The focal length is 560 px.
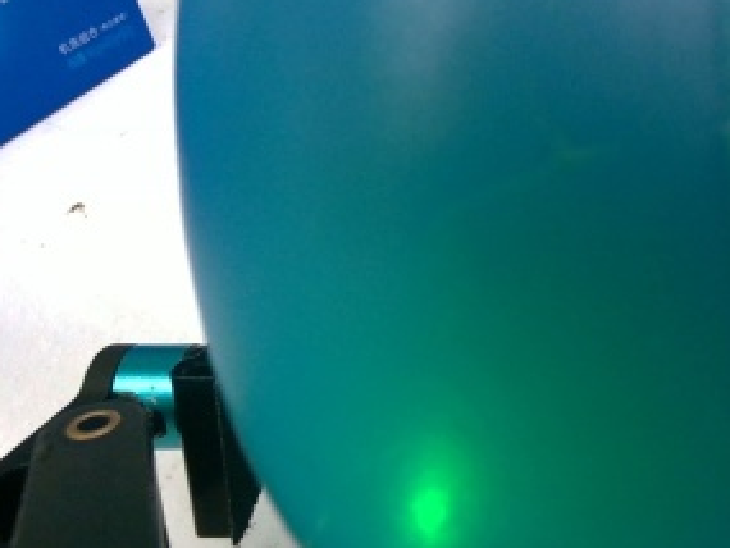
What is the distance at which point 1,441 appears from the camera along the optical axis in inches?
7.76

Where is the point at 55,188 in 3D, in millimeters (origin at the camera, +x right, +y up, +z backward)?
(-153, 43, -283)

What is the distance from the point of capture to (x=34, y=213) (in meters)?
0.27

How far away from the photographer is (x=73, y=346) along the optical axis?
21.9 centimetres

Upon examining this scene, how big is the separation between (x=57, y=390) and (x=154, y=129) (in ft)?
0.52

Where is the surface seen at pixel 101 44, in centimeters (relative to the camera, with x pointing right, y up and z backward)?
(-15.5, 13.5, -33.5)

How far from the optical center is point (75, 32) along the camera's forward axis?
320 mm

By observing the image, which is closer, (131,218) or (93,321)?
(93,321)

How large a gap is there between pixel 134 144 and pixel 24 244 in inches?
2.99

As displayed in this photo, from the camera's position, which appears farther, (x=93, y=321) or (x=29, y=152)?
(x=29, y=152)

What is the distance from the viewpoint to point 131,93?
0.33 m

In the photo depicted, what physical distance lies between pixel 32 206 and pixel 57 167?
29 mm

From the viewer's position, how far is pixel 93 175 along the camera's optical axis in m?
0.29

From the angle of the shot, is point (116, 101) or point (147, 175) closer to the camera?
point (147, 175)

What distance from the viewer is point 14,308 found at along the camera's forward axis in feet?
0.77

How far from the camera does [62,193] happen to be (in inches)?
11.05

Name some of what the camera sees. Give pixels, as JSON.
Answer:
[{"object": "bottle", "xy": [572, 262]}]

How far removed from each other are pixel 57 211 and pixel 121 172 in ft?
0.11
